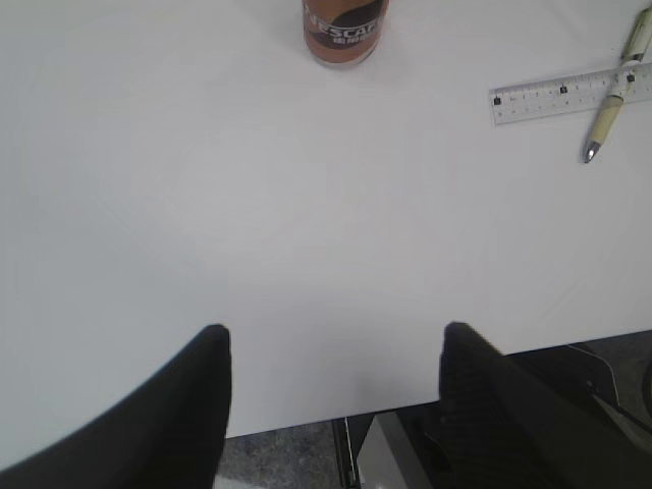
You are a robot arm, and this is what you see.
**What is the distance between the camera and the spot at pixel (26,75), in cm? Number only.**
38.6

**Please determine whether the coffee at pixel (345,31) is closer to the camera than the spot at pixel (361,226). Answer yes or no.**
Yes.

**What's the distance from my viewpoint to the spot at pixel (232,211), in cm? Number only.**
38.1

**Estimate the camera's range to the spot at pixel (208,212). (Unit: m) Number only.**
0.381

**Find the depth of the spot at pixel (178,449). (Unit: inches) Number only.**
3.3

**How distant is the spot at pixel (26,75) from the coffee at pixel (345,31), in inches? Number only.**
9.8

